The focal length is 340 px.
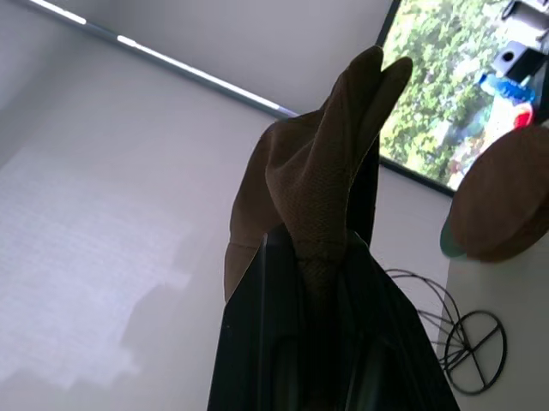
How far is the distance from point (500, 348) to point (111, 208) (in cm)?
82.5

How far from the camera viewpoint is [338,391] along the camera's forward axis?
0.067 metres

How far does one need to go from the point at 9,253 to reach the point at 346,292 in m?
0.895

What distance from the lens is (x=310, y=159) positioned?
3.37 inches

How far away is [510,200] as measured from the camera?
0.484 m

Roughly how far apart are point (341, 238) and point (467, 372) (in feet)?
1.790

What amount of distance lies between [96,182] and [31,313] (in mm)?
331

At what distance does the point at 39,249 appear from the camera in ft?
2.449

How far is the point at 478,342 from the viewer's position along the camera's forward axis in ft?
1.626

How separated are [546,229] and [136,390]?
2.496ft

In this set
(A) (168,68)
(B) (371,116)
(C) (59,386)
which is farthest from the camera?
(A) (168,68)

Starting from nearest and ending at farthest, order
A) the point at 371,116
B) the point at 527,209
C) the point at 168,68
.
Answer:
the point at 371,116, the point at 527,209, the point at 168,68

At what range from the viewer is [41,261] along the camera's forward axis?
2.417ft

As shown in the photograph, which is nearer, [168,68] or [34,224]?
[34,224]

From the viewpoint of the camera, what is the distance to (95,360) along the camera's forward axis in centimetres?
67.6

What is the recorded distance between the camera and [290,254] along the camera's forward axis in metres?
0.073

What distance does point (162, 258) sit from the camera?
0.802 m

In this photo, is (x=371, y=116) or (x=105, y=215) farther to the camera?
(x=105, y=215)

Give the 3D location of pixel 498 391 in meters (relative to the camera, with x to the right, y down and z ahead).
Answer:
(0.283, 0.234, 0.421)

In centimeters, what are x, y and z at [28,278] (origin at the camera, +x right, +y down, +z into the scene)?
(-52.8, 15.4, 71.5)

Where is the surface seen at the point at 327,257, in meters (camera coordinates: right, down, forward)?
(0.011, 0.011, 0.073)

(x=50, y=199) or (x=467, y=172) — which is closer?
(x=467, y=172)
